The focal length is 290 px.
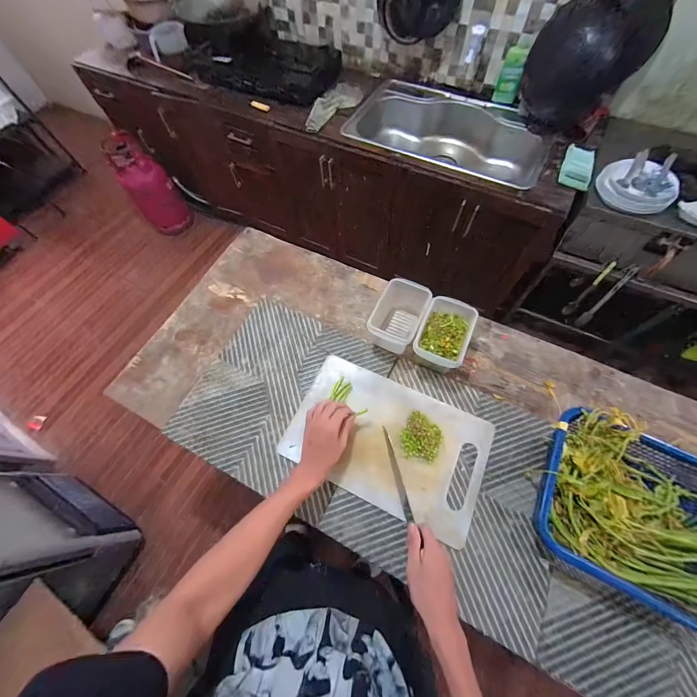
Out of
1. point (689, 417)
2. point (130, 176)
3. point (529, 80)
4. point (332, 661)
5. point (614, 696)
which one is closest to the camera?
point (332, 661)

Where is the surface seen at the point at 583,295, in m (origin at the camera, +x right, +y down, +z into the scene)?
(0.914, -0.206, 1.144)

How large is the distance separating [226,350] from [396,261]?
3.637ft

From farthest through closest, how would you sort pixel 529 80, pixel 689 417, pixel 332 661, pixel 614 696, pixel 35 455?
pixel 35 455
pixel 529 80
pixel 689 417
pixel 614 696
pixel 332 661

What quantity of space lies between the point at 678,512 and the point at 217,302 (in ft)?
3.53

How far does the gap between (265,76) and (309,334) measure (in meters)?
1.53

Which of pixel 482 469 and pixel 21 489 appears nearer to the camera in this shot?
pixel 482 469

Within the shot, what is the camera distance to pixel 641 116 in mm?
1138

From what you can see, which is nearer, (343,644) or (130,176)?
(343,644)

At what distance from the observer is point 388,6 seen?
1243 mm

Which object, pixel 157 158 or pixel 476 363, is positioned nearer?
pixel 476 363

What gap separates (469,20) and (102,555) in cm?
254.1

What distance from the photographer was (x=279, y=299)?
0.80m

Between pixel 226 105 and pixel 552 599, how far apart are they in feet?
7.39

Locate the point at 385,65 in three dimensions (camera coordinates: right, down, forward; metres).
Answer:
(0.177, -1.346, 1.403)

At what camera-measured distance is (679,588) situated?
18.98 inches

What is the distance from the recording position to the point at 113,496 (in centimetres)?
154.0

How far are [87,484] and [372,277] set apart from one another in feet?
5.77

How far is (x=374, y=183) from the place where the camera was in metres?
1.32

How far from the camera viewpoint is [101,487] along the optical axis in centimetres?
154.6

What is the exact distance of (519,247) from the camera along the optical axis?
120.5cm

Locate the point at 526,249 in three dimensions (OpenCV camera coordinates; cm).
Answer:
(71.9, -40.0, 119.3)

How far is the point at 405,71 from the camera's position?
137.7 cm
